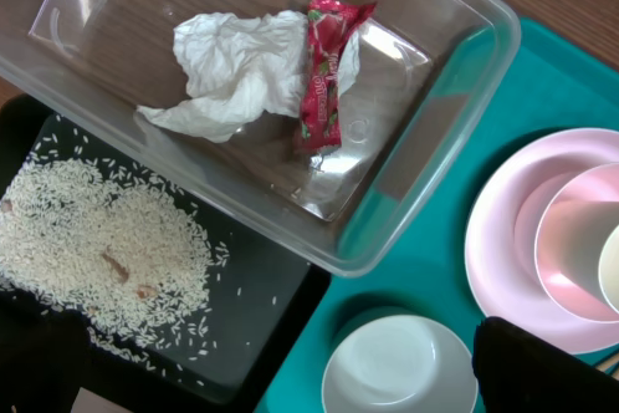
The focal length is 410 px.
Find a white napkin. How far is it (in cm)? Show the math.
Location: (241, 56)
Edge pixels: (220, 13), (224, 140)
Size in the image = √((224 − 220)² + (140 − 13)²) = 127 px
Actual size ≈ 9.5 cm
Distance from the camera = focal length × actual size / size in the image = 410 × 9.5 / 127 = 30.7 cm
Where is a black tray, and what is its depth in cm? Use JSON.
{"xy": [266, 270], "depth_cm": 34.3}
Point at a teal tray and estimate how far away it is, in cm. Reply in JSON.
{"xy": [562, 91], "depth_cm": 32.8}
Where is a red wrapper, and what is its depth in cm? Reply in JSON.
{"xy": [336, 16], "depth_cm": 29.4}
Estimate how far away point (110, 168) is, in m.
0.328
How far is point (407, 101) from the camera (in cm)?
32.7
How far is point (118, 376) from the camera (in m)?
0.344
